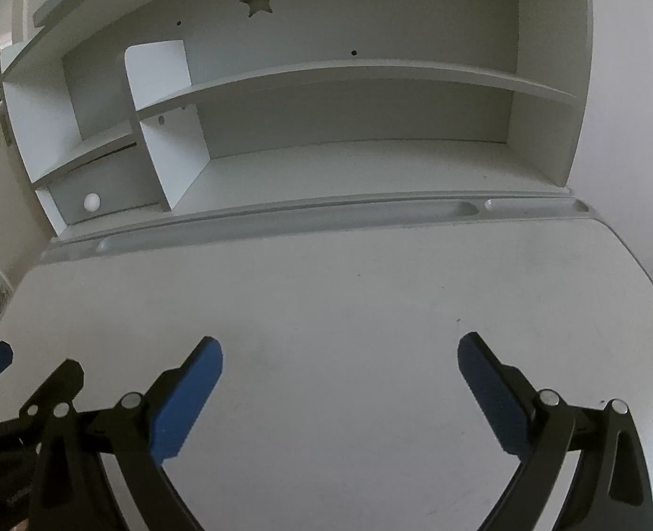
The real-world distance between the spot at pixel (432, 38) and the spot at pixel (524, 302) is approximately 30.5 centimeters.
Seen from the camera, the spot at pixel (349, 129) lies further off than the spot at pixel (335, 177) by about 5.8 centimeters.
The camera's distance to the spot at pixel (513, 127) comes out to 30.5 centimeters.
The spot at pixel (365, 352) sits 14.3 centimeters from the camera.
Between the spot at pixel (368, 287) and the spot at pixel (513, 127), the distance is 33.5 centimeters.
